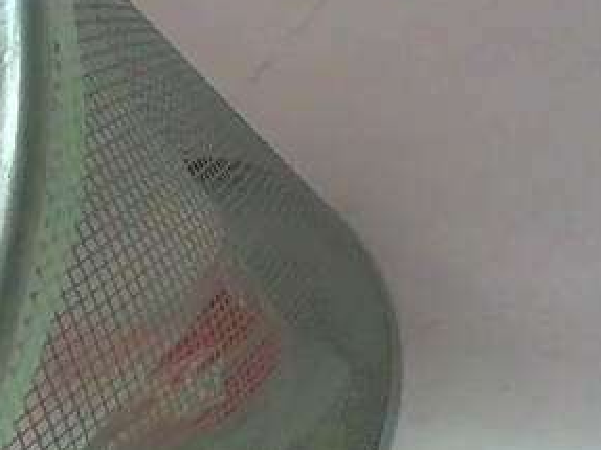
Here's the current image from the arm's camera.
closer: the spot at (260, 51) or the spot at (63, 86) ... The spot at (63, 86)
closer: the spot at (421, 149) or the spot at (72, 254) ... The spot at (72, 254)
the spot at (555, 392) distance from lens ... 347 mm
